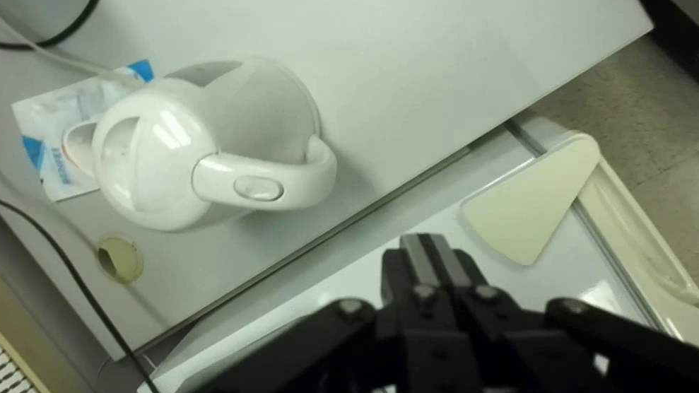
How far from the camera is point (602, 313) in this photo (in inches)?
4.84

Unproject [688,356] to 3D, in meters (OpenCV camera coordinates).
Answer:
(0.069, 0.033, 0.107)

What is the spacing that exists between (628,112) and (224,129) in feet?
3.86

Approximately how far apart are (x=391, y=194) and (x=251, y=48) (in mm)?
240

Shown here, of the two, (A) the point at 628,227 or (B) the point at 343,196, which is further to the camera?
(B) the point at 343,196

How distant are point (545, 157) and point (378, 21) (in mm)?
251

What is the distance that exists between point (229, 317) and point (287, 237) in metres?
0.12

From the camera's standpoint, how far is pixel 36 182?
0.71 metres

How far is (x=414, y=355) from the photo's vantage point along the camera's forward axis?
9.8 cm

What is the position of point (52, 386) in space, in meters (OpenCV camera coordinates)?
(-0.369, 0.237, 0.623)

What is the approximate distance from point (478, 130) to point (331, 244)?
21.8cm

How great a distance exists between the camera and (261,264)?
0.69 m

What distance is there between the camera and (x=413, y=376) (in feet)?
0.30

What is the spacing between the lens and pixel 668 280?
45.7 centimetres

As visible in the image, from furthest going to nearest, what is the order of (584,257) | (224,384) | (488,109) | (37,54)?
(37,54) → (488,109) → (584,257) → (224,384)

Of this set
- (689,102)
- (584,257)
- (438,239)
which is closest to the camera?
(438,239)

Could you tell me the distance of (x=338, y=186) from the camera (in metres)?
0.64

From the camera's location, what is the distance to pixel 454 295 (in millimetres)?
134

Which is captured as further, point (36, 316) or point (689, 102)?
point (689, 102)

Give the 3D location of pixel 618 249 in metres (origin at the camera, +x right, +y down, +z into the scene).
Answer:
(0.226, 0.045, 0.443)

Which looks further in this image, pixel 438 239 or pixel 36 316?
pixel 36 316

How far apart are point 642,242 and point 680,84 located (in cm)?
100.0

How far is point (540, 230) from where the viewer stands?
44.4cm
